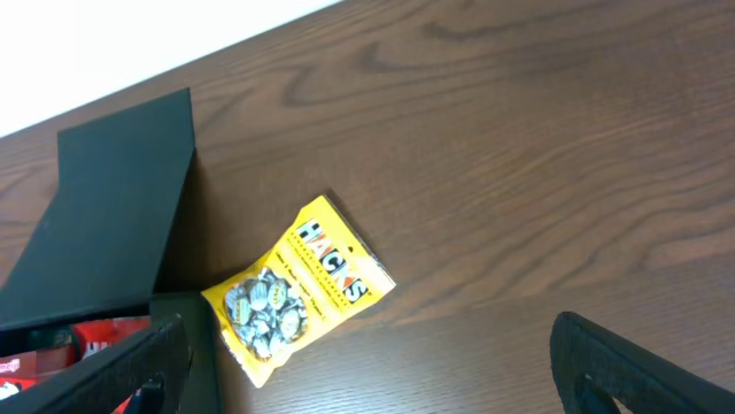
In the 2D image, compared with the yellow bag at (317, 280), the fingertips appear lower.
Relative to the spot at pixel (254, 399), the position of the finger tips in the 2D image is higher.
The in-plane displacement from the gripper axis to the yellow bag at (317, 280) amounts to 1.8 in to the left and 5.4 in down.
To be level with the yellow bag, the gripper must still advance 8.5 in.
